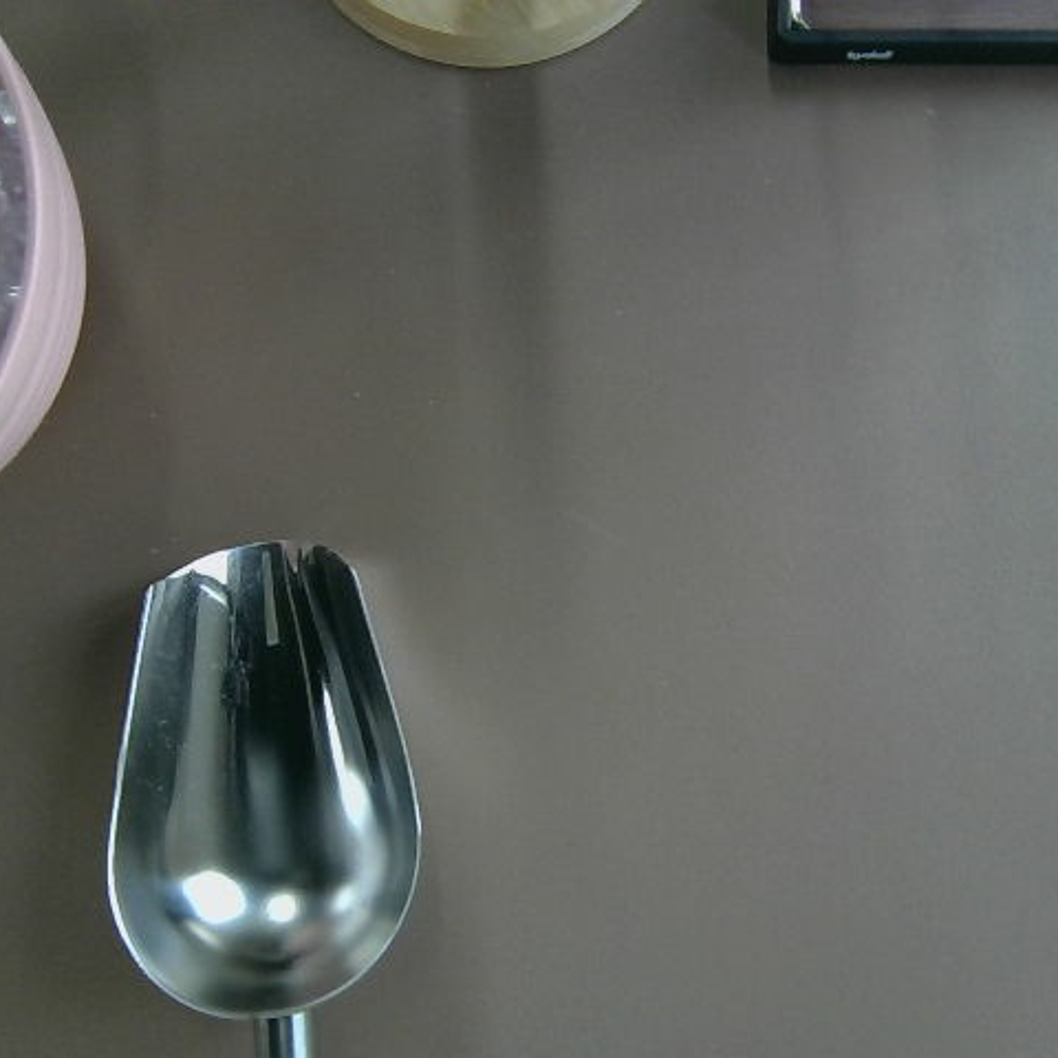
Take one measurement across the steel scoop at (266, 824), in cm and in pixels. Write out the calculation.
Real size ≈ 14.7 cm
Endpoints: (241, 1017), (303, 545)
Size in pixels = √((303 − 241)² + (1017 − 545)²) = 476 px
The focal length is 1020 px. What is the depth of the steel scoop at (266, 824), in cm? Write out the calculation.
Depth = focal length × real size ÷ size in pixels = 1020 × 14.7 ÷ 476 = 31.5 cm
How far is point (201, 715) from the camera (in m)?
0.33
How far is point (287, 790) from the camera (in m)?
0.33
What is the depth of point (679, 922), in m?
0.35
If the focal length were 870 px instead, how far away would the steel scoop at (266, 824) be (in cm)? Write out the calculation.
Depth = focal length × real size ÷ size in pixels = 870 × 14.7 ÷ 476 = 26.9 cm
